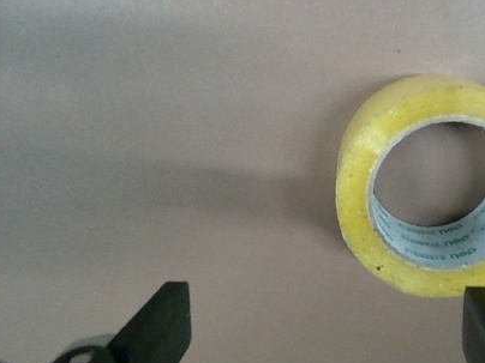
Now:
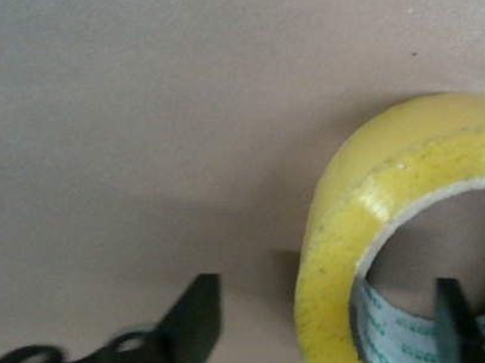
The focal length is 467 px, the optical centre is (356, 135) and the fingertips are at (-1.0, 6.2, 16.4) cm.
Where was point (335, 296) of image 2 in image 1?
[359, 191]
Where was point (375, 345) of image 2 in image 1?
[384, 228]
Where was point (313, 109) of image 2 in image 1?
[338, 89]
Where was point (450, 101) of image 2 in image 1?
[421, 77]
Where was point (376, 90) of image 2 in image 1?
[376, 75]
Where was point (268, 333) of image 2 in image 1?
[308, 239]
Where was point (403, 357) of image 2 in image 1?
[402, 240]
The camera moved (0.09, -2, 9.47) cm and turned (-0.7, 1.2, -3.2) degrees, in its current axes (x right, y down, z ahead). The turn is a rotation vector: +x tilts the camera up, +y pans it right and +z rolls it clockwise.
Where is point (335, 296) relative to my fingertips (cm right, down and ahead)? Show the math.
In image 1: (359, 191)
Lens distortion: small
With the camera's turn undone = (359, 191) rotated by (0.7, -1.2, 3.2) degrees = (346, 185)
Parallax in y = 185 - 296 = -111 px
Pixels from centre = 185 - 135 = 50 px
Depth = (focal length × move down - pixels from centre × move ahead) / parallax = (467 × (-2) - 50 × 9.47) / (-111) = (-934 - 473.5) / (-111) = -1407.5 / (-111) = 12.7 cm
Right of the camera = (x - centre x) × depth / focal length = (335 - 356) × 12.7 / 467 = -0.6 cm
Down from the camera = (y - centre y) × depth / focal length = (296 - 135) × 12.7 / 467 = 4.4 cm
Offset = (right, down, depth) - fingertips = (-0.6, 4.4, 12.7) - (-1.0, 6.2, 16.4) = (0.4, -1.8, -3.7) cm
Between the fingers? no
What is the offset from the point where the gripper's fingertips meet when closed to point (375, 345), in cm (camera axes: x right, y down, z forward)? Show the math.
In image 1: (384, 228)
Lens distortion: small
With the camera's turn undone = (384, 228) rotated by (0.7, -1.2, 3.2) degrees = (369, 223)
Parallax in y = 223 - 345 = -122 px
Pixels from centre = 223 - 135 = 88 px
Depth = (focal length × move down - pixels from centre × move ahead) / parallax = (467 × (-2) - 88 × 9.47) / (-122) = (-934 - 833.36) / (-122) = -1767.36 / (-122) = 14.5 cm
Right of the camera = (x - centre x) × depth / focal length = (375 - 356) × 14.5 / 467 = 0.6 cm
Down from the camera = (y - centre y) × depth / focal length = (345 - 135) × 14.5 / 467 = 6.5 cm
Offset = (right, down, depth) - fingertips = (0.6, 6.5, 14.5) - (-1.0, 6.2, 16.4) = (1.6, 0.3, -1.9) cm
Between the fingers? yes
